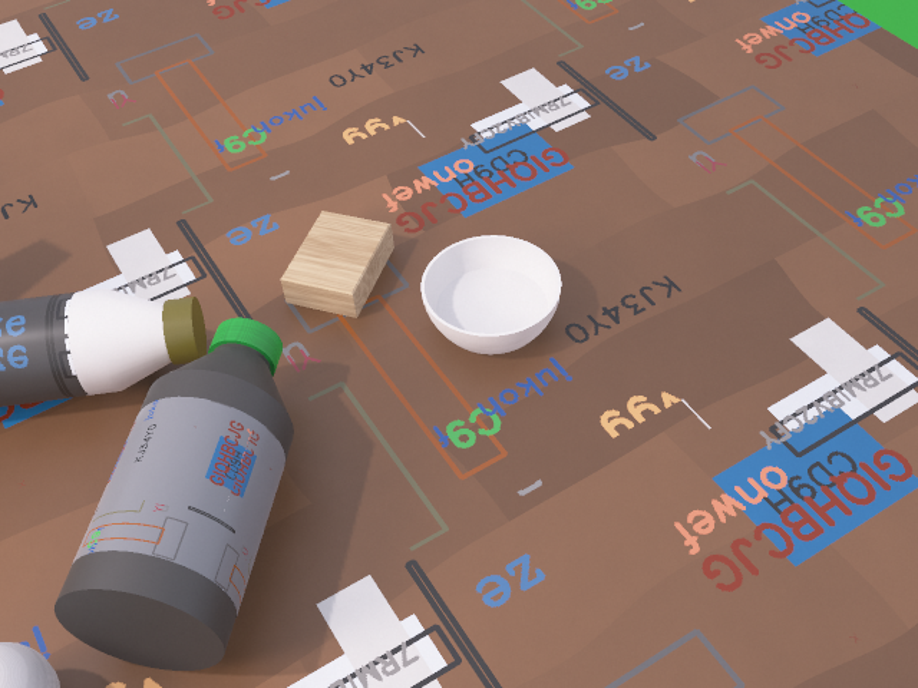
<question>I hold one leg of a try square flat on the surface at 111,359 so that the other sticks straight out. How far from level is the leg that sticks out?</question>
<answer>~22°.</answer>
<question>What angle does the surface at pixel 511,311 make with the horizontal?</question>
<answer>~0°.</answer>
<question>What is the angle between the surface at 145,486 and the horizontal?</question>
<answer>~8°.</answer>
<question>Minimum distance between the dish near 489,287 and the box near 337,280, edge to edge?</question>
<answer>~1 inch.</answer>
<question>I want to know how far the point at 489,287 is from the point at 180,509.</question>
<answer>~8 inches.</answer>
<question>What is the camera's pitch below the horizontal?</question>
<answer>~49°.</answer>
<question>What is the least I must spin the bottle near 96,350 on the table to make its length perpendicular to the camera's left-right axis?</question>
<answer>~86°.</answer>
